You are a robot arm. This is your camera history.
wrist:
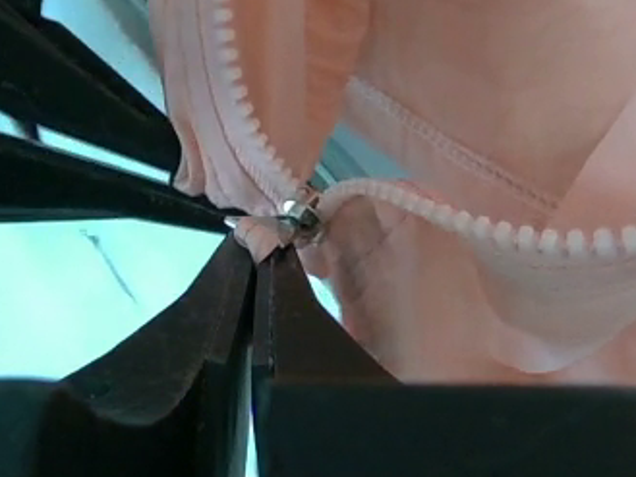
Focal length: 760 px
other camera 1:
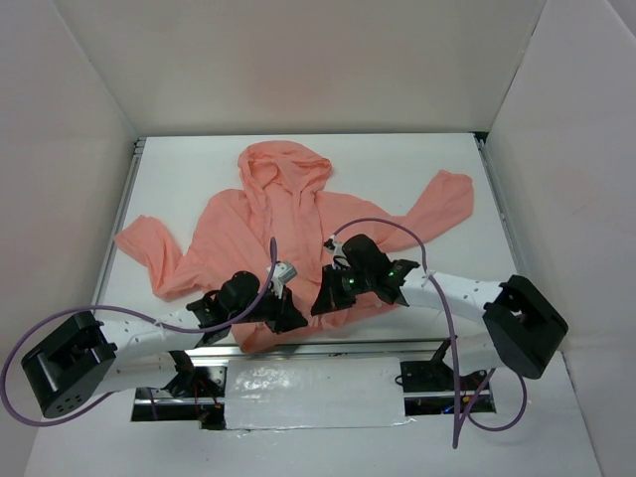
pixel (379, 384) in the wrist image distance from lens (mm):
35
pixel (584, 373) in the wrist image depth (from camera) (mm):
186
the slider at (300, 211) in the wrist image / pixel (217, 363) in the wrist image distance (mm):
68
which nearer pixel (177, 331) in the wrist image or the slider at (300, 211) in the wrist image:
pixel (177, 331) in the wrist image
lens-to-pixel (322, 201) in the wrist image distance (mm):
150
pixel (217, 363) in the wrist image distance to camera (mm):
83
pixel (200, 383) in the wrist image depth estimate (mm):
77
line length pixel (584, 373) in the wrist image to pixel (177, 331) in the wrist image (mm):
124
